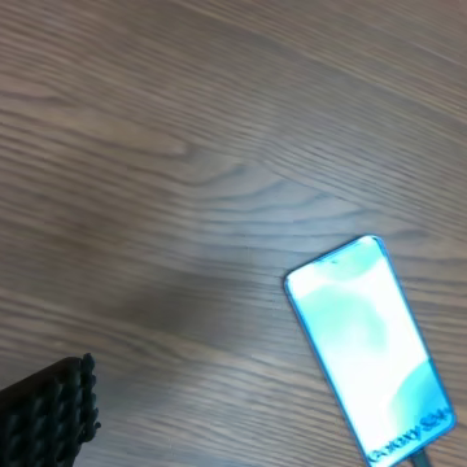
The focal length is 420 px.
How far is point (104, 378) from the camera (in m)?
0.264
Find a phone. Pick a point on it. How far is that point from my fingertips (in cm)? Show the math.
Where the fingertips would meet: at (290, 383), depth ~ 9.5 cm
Phone: at (349, 302), depth ~ 29.2 cm
Forward = object depth - fingertip depth = 29.2 - 9.5 = 19.7 cm
Right of the fingertips ~ 3.9 cm
Down from the fingertips ~ 1.4 cm
Total distance = sqrt(forward**2 + right**2 + down**2) = sqrt(19.7**2 + 3.9**2 + 1.4**2) = 20.1 cm
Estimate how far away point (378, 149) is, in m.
0.310
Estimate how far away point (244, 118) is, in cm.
28.8
